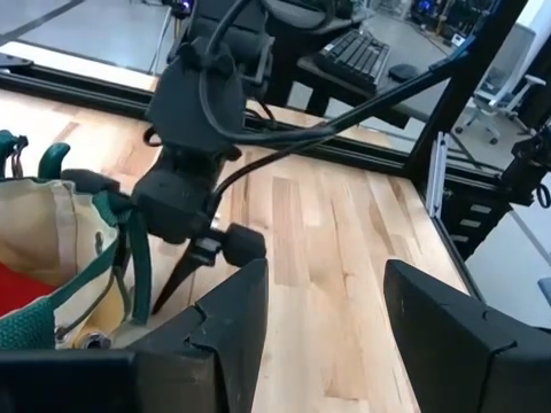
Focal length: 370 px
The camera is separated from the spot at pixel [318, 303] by 40.8 cm.
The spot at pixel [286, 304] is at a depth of 39.7 cm.
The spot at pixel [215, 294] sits 8.0 cm from the camera.
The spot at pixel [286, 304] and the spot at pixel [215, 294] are 33.0 cm apart.
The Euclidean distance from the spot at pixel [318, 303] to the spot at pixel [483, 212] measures 51.6 cm.
